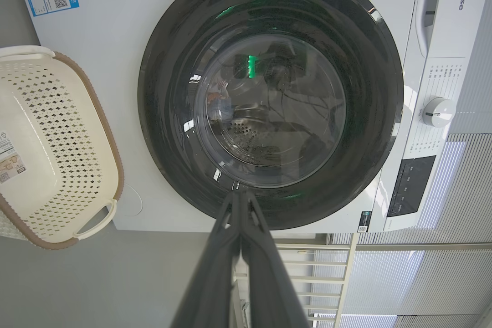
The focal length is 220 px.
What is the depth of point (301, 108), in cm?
43.8
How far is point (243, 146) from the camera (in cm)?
48.5
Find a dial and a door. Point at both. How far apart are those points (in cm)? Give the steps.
Dial: pixel (438, 112), depth ≈ 36.8 cm
Door: pixel (378, 113), depth ≈ 37.4 cm
Difference in the image plane ≈ 10.4 cm
Depth difference = 37.4 − 36.8 = 0.6 cm
Distance = √(difference in the image plane² + depth difference²) = √(10.4² + 0.6²) = 10.4 cm
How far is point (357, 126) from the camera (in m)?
0.403
